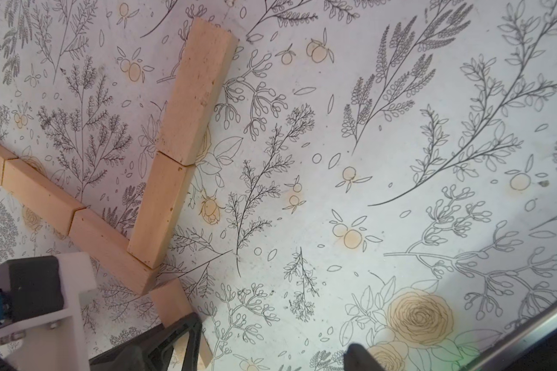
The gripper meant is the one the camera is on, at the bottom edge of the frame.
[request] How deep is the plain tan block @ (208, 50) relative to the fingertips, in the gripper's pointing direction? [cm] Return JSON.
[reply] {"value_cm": 15.0}
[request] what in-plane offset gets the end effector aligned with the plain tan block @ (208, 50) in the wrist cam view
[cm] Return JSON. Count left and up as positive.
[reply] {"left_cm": 2.4, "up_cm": 8.6}
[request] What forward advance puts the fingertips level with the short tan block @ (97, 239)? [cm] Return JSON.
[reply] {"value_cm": 15.3}
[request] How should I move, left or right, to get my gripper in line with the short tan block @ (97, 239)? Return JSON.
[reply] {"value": "left"}
